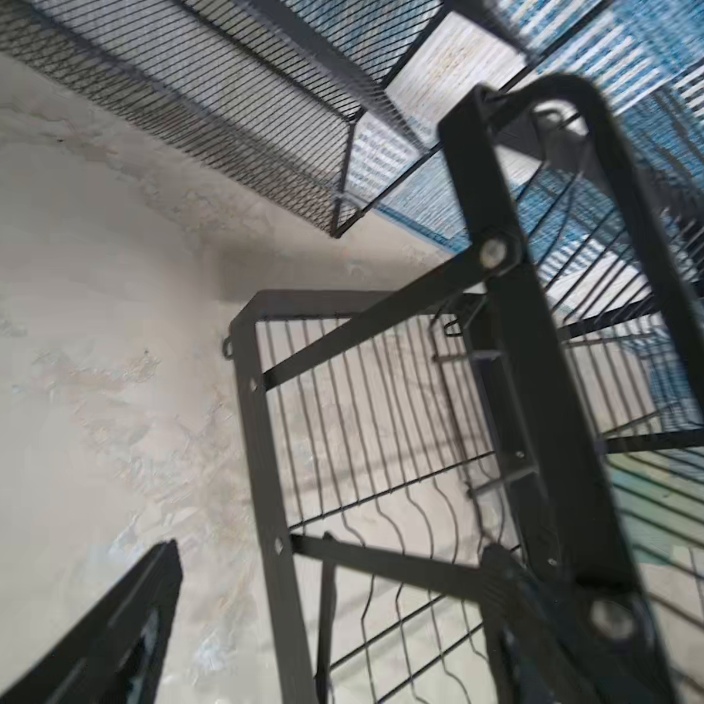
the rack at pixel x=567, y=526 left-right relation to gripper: right
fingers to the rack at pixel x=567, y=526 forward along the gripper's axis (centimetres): 1.2
